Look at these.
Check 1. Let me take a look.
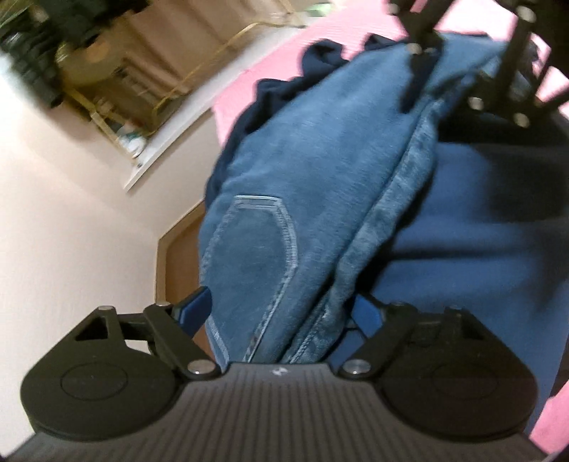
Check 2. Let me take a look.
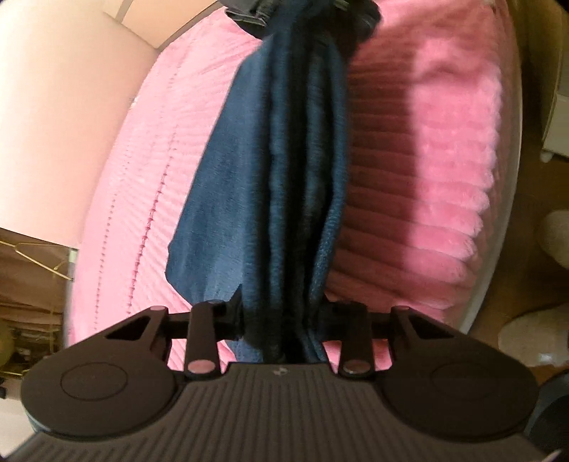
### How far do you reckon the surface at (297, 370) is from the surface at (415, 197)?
The segment joining the surface at (297, 370) and the surface at (415, 197) has a length of 15.1 cm.

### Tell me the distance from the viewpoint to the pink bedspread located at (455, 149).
The camera's distance to the pink bedspread located at (455, 149) comes out to 15.5 cm.

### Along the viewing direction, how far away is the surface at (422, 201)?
The surface at (422, 201) has a depth from the camera of 16.6 cm.

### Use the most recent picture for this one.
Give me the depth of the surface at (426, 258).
The picture puts the surface at (426, 258) at a depth of 15.9 cm.

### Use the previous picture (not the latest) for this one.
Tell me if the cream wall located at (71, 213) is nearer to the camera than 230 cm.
Yes

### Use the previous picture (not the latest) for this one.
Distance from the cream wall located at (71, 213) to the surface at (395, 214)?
The direct distance between the surface at (395, 214) and the cream wall located at (71, 213) works out to 156.7 cm.

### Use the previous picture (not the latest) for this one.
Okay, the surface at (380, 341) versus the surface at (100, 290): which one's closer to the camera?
Weighing the surface at (380, 341) against the surface at (100, 290) for camera distance, the nearer is the surface at (380, 341).

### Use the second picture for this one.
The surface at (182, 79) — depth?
Seen from the camera, the surface at (182, 79) lies at a depth of 57.5 cm.

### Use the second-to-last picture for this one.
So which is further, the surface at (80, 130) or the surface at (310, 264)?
Of the surface at (80, 130) and the surface at (310, 264), the more distant from the viewpoint is the surface at (80, 130).

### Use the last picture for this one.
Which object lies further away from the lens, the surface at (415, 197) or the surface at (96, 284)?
Between the surface at (96, 284) and the surface at (415, 197), the one that lies farther from the camera is the surface at (96, 284).

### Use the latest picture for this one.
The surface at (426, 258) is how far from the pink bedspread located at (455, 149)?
The pink bedspread located at (455, 149) and the surface at (426, 258) sit about 8.1 cm from each other.

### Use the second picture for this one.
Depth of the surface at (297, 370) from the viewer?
In camera coordinates, the surface at (297, 370) has a depth of 6.3 cm.

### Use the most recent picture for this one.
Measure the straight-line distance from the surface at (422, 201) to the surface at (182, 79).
The real-world distance between the surface at (422, 201) and the surface at (182, 79) is approximately 68.0 cm.

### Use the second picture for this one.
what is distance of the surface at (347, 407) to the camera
The surface at (347, 407) sits 4.8 cm from the camera.

